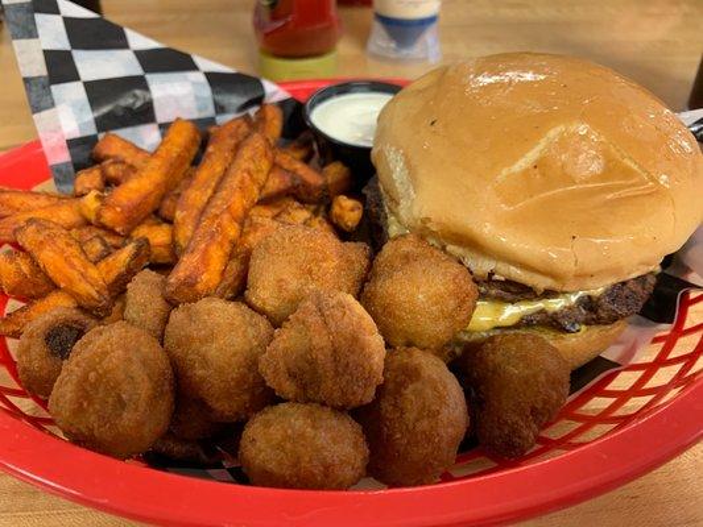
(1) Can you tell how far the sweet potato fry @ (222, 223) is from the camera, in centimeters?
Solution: 36.3 centimeters
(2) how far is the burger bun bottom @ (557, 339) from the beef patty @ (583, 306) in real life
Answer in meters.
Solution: 0.014 meters
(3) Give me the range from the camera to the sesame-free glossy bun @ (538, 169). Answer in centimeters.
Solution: 35.0 centimeters
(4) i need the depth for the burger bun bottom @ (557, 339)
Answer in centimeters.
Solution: 35.7 centimeters
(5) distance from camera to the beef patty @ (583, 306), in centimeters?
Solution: 35.6 centimeters
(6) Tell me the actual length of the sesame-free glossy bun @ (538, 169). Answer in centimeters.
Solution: 11.1 centimeters
